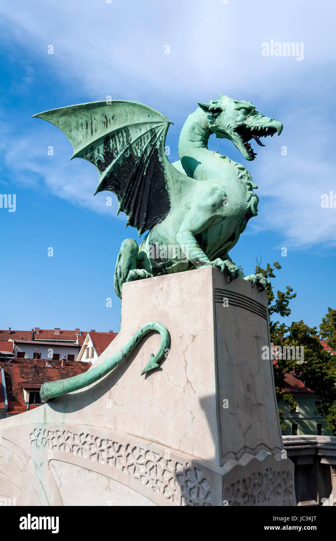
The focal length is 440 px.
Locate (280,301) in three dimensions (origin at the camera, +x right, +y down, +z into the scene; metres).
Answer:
(4.68, 1.28, 18.58)

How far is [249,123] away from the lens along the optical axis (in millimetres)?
5203

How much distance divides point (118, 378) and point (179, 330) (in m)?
0.89

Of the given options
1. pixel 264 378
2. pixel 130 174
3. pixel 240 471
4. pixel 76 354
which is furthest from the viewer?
pixel 76 354

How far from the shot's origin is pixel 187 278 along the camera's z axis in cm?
445

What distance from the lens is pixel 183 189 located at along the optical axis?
17.5 feet

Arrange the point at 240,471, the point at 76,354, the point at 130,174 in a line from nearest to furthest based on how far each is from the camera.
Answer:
the point at 240,471 < the point at 130,174 < the point at 76,354

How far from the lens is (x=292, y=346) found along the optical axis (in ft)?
60.2

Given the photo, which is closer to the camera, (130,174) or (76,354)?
(130,174)

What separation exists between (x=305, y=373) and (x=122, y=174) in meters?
16.0

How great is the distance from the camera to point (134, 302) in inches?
194

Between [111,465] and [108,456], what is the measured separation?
0.09 metres

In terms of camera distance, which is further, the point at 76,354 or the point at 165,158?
the point at 76,354

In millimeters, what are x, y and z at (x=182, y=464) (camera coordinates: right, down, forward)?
(118, 1636, 3756)

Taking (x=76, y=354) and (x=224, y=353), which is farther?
(x=76, y=354)

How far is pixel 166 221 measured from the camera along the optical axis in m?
5.34

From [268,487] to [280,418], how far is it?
46.2 ft

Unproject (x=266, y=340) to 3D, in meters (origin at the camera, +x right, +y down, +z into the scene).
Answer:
(1.09, 0.77, 4.91)

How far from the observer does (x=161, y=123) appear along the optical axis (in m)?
5.44

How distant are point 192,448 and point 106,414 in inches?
44.2

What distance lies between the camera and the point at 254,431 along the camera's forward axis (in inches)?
167

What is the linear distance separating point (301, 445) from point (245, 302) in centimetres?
357

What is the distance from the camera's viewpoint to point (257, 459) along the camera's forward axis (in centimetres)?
403
